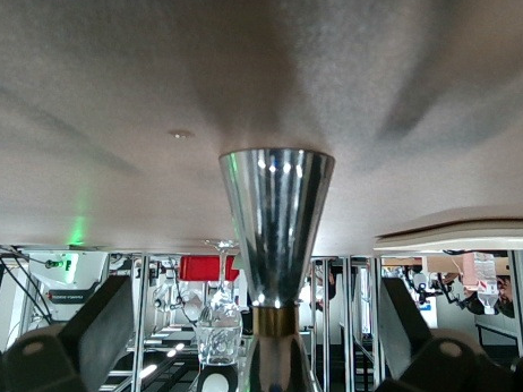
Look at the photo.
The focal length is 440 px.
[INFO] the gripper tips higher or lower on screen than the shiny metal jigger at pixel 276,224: lower
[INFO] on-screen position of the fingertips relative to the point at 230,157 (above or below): below
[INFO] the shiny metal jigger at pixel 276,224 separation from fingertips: 1.6 inches
